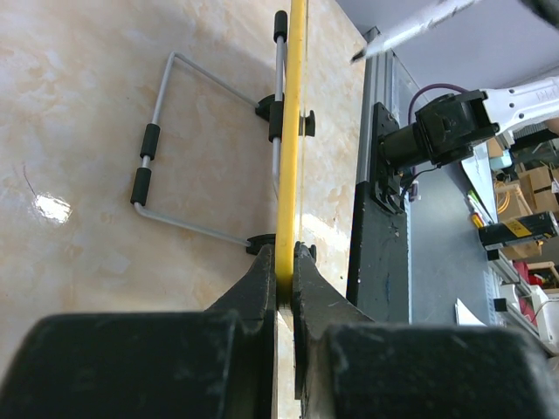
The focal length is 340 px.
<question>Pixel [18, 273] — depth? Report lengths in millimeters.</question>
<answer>Approximately 183 millimeters.</answer>
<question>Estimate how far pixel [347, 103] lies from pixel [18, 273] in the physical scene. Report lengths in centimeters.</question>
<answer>Approximately 45.3 centimeters.</answer>
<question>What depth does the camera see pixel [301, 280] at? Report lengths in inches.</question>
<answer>Approximately 3.9 inches.</answer>
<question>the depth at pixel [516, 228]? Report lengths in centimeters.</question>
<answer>Approximately 73.1 centimeters.</answer>
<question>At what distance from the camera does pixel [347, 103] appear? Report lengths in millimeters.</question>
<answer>Approximately 514 millimeters.</answer>
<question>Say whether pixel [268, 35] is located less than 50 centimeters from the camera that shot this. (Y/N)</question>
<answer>Y.</answer>
